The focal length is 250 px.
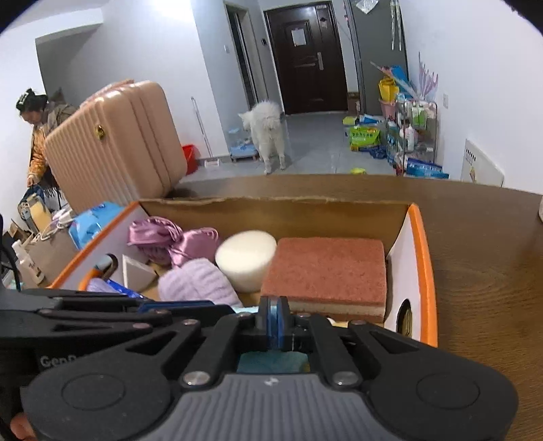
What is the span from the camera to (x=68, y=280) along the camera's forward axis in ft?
0.656

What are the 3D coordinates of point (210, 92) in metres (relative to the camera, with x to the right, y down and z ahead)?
(-0.610, -1.515, 2.107)

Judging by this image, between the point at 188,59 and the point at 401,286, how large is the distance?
106.60 inches

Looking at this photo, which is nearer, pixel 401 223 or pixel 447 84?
pixel 401 223

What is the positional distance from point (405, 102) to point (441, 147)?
37.6 cm

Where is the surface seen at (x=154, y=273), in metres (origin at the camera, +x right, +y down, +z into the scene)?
(-0.137, 0.033, 0.269)

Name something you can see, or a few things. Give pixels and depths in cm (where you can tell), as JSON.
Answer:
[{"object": "orange-rimmed cardboard box", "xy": [423, 258], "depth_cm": 13.2}, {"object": "wooden bench", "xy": [485, 271], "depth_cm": 18.4}, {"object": "white foam disc", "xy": [246, 256], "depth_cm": 21.9}, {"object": "purple satin pouch", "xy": [173, 243]}, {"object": "rust-coloured sponge", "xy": [326, 268], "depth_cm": 19.0}, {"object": "lilac fuzzy cloth", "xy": [197, 282], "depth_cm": 19.8}]

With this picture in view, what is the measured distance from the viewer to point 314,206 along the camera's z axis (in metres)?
0.203

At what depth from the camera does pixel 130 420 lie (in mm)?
36

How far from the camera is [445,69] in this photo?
91.5 cm

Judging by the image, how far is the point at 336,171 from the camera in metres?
2.016

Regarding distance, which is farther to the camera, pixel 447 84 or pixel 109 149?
pixel 447 84

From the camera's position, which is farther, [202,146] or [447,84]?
[202,146]

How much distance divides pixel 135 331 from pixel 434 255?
255mm

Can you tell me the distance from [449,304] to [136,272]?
313mm

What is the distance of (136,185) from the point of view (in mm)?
350

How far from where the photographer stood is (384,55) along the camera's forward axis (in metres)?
1.769

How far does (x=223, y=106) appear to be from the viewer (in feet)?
7.750
